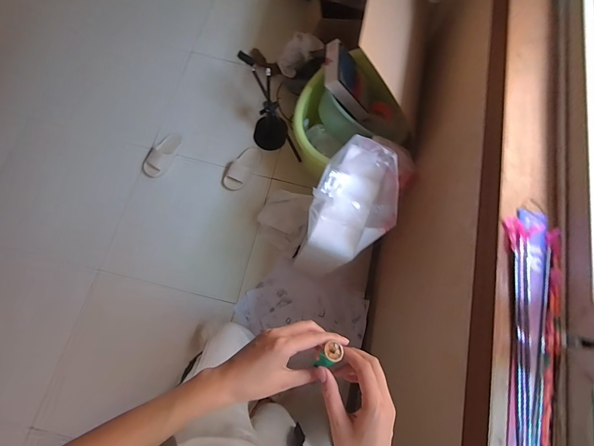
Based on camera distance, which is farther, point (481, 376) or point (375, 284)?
point (375, 284)

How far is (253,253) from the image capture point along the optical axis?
142.8 cm

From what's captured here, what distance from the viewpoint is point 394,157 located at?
89.0cm

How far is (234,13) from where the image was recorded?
6.044 feet

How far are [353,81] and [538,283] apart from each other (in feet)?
3.174

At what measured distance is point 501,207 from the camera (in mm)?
594

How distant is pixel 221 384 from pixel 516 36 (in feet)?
3.035

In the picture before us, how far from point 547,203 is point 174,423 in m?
0.715

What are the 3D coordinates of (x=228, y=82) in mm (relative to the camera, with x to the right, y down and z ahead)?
(-379, -775, 1721)

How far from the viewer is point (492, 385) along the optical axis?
50.8cm

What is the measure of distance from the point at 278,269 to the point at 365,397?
109.7 centimetres

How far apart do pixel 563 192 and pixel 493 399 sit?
407mm

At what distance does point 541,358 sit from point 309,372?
41.8 cm

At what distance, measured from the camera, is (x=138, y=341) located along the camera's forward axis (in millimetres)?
1472

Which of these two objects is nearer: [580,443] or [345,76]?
[580,443]

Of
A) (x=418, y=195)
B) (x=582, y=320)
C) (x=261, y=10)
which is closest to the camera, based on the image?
(x=582, y=320)

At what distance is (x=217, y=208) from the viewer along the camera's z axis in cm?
154.5

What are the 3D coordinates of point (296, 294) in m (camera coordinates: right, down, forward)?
(-0.001, 0.318, 1.393)

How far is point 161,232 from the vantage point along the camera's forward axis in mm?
1655

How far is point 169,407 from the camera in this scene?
32.7 centimetres

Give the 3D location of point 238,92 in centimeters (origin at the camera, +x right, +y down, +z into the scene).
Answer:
(-32.5, -71.9, 172.1)

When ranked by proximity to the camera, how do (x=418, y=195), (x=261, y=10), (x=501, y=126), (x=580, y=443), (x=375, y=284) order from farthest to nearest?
(x=261, y=10)
(x=375, y=284)
(x=418, y=195)
(x=501, y=126)
(x=580, y=443)

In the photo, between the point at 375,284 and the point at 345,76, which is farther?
the point at 375,284
